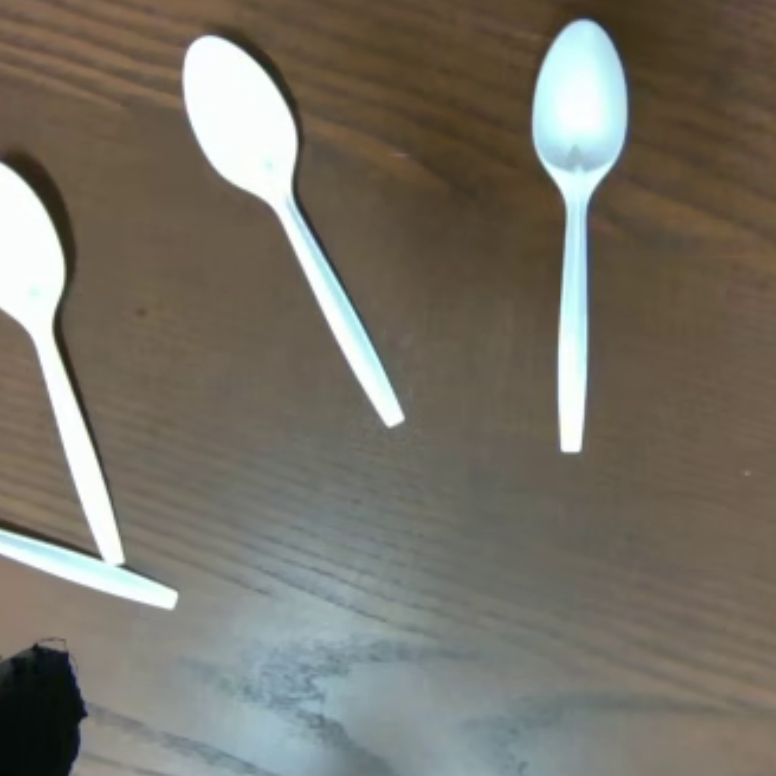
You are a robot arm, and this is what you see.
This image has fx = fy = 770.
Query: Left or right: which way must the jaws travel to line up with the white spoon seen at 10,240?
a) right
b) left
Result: b
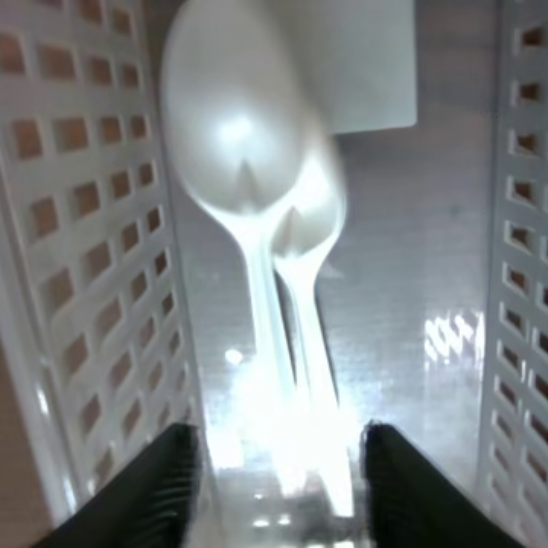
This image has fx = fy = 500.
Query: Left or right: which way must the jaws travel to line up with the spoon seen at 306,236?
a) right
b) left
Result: a
